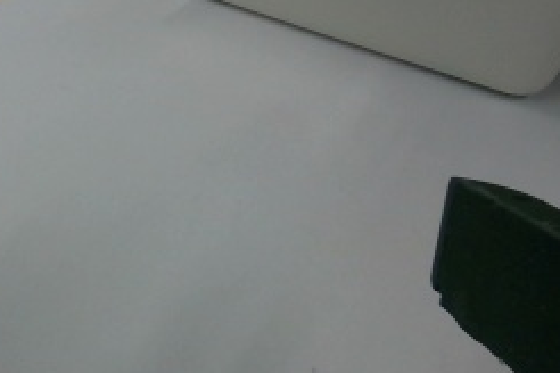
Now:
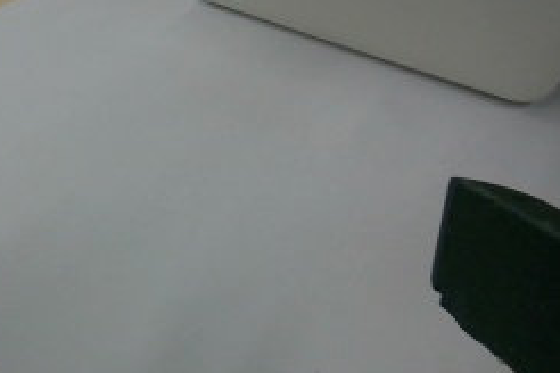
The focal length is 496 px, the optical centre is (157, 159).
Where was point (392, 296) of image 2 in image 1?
[389, 291]
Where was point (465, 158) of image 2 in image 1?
[459, 153]
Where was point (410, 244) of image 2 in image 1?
[407, 238]
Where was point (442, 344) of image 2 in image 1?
[439, 339]
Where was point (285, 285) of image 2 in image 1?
[281, 280]
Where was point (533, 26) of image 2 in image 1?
[530, 18]
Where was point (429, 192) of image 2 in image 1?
[426, 189]
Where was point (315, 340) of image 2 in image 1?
[311, 335]
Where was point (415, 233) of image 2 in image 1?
[411, 227]
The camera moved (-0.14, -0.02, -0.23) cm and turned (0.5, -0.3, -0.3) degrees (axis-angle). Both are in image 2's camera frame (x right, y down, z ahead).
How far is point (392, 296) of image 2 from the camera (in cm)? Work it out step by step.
In image 1: (389, 291)
Lens distortion: small
Without the rotation = (389, 291) rotated by (-0.5, 0.3, 0.3) degrees = (392, 297)
Parallax in y = 297 − 296 = 1 px, too small to triangulate
Depth ≈ 22.1 cm
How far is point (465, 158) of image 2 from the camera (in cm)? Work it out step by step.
In image 1: (459, 153)
Lens distortion: small
Without the rotation = (459, 153) rotated by (-0.5, 0.3, 0.3) degrees = (463, 159)
Parallax in x = 463 − 465 = -2 px, too small to triangulate
Depth ≈ 28.5 cm
